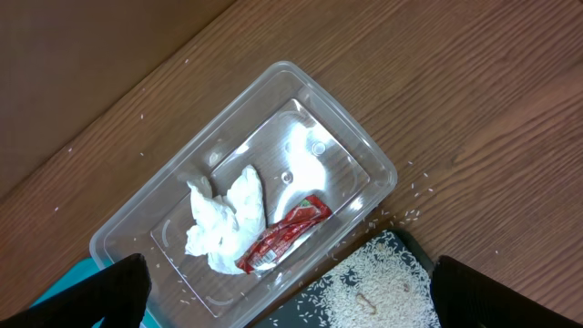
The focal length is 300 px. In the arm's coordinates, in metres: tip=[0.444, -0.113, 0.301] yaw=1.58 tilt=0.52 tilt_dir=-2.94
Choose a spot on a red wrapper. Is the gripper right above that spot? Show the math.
Red wrapper: pixel (311, 212)
Going straight down, the gripper lands at: (314, 207)
Offset right in the picture: about -0.005 m
Offset up in the picture: about -0.007 m
Picture right, in the arm's axes = (cos(yaw), sin(yaw)) = (cos(1.58), sin(1.58)) = (-0.009, 1.000)
Picture up, in the arm's axes = (-sin(yaw), cos(yaw)) = (-1.000, -0.009)
Move = offset right * picture right + offset up * picture up = -0.005 * (-0.009, 1.000) + (-0.007) * (-1.000, -0.009) = (0.007, -0.005) m
Goal = tip + move = (0.444, -0.113) + (0.007, -0.005) = (0.451, -0.118) m
Distance to move = sqrt(0.007^2 + (-0.005)^2) = 0.009 m
Lined up (within 0.02 m)? 0.009 < 0.02, so yes
